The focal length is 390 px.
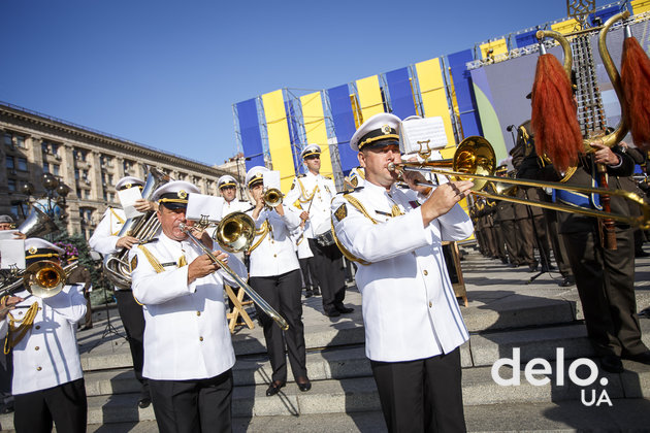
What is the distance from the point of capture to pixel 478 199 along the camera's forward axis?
36.1ft

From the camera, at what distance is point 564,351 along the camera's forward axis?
3961 millimetres

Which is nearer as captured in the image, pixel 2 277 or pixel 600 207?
pixel 600 207

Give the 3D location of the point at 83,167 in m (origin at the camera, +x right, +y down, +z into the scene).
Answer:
(-38.38, -7.77, 61.97)

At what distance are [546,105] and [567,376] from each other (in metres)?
2.48

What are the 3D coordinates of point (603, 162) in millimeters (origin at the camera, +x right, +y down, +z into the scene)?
(2356, -459, 3311)

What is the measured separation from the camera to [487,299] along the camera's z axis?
5.61 m

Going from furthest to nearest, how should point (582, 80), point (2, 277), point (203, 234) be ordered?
point (2, 277), point (582, 80), point (203, 234)

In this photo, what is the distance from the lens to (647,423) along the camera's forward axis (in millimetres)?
2947

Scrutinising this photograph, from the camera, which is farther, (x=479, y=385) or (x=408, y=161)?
(x=479, y=385)

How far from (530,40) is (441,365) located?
115 ft

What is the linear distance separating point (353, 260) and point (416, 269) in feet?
1.26

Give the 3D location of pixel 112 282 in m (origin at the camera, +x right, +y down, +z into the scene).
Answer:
(-2.76, 0.87, 5.09)

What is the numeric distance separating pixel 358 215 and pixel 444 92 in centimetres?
2416

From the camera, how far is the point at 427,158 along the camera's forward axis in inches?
97.7

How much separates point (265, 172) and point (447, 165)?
3026 millimetres

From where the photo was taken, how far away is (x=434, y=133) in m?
2.49

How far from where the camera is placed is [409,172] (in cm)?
252

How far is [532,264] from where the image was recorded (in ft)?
27.0

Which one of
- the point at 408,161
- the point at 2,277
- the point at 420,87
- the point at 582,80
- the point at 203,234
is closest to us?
the point at 408,161

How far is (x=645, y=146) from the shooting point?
315 centimetres

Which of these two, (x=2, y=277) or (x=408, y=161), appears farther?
(x=2, y=277)

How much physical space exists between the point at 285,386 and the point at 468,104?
24.0 metres
